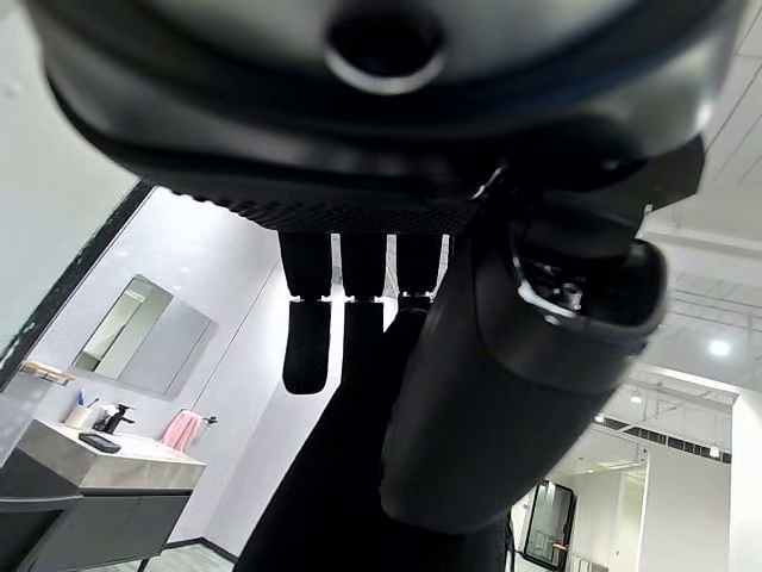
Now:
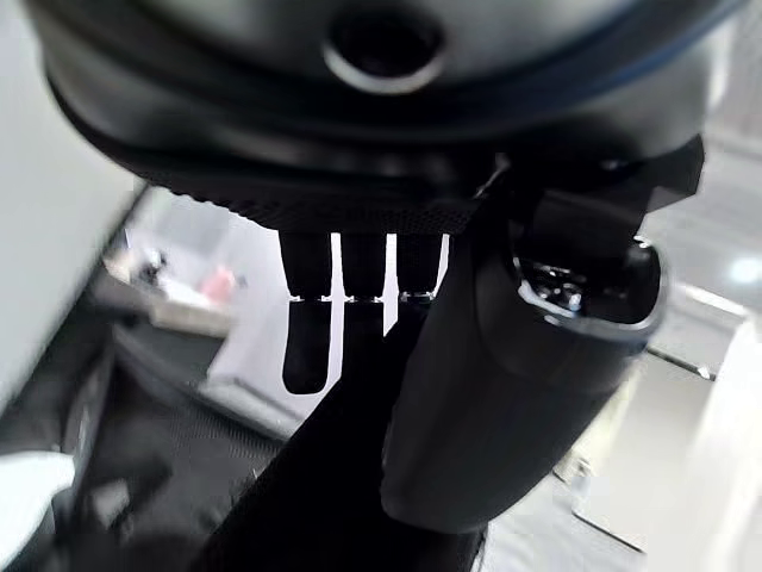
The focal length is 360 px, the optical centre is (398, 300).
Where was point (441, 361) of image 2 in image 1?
on the gripper
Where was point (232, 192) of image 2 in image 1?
on the gripper
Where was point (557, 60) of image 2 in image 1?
on the gripper
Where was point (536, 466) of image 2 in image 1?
on the gripper
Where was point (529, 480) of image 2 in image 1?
on the gripper
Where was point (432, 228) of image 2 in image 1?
on the gripper
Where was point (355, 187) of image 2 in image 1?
on the gripper
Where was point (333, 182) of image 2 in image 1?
on the gripper
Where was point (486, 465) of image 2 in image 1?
on the gripper
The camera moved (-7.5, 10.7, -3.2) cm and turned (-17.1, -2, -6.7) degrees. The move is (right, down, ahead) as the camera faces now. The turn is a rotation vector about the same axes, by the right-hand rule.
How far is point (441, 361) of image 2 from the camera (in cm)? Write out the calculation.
In image 1: it moves with the camera, so can't triangulate
Estimated depth ~ 7.6 cm
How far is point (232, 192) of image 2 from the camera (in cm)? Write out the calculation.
In image 1: it moves with the camera, so can't triangulate
Estimated depth ~ 6.8 cm
